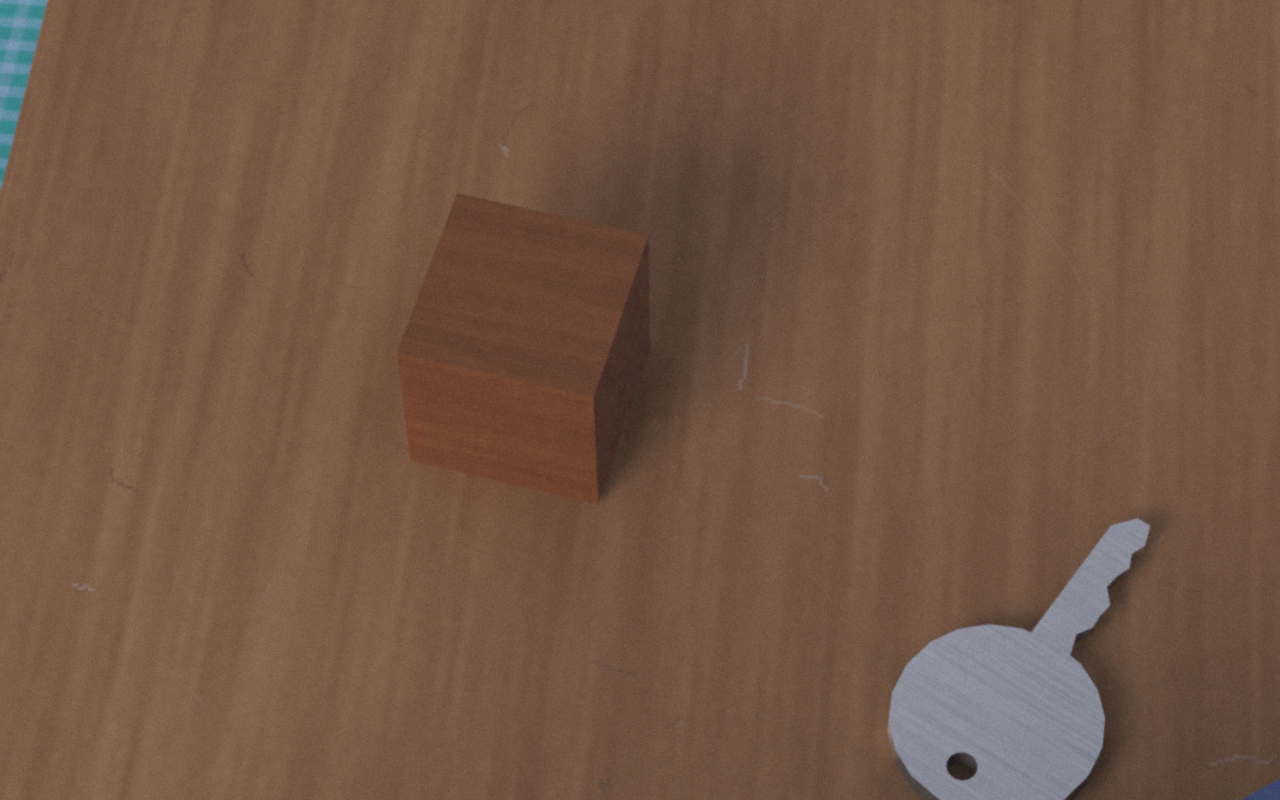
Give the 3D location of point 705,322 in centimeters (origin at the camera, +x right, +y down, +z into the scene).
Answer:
(0.9, -1.1, 46.5)

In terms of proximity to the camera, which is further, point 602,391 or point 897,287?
point 897,287

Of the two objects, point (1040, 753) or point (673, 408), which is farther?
point (673, 408)

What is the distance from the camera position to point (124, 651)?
438 millimetres

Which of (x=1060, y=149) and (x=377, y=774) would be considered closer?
(x=377, y=774)

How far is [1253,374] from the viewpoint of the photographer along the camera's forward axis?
0.459 metres

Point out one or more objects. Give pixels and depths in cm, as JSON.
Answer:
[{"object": "key", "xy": [1012, 696], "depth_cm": 42.9}]

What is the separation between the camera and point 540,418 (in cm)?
43.5

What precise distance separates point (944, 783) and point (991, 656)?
0.020m

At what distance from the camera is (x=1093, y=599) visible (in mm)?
437

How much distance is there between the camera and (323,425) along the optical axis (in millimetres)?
456

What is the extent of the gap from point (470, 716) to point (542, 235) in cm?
6.4

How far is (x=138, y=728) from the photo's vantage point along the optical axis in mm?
431

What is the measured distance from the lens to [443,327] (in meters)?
0.433

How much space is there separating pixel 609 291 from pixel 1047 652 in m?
0.074

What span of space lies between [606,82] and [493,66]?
0.056ft

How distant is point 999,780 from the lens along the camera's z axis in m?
0.422

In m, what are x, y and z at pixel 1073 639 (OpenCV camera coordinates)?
(0.057, 0.031, 0.434)
